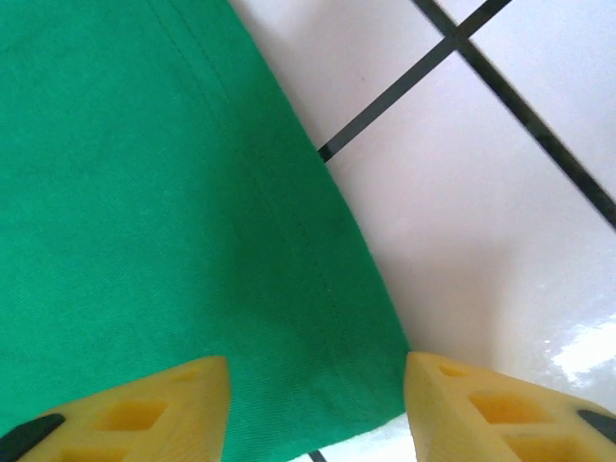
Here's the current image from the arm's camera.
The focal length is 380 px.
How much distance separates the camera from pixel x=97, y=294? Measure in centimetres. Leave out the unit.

13.0

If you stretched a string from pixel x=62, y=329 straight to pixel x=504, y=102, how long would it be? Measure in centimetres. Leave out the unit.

15.9

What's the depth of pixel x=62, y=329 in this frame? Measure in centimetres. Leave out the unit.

13.7

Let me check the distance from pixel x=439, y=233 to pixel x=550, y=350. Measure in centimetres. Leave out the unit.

3.8

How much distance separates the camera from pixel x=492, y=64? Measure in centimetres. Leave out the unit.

8.9

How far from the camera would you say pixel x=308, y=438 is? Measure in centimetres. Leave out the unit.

10.8

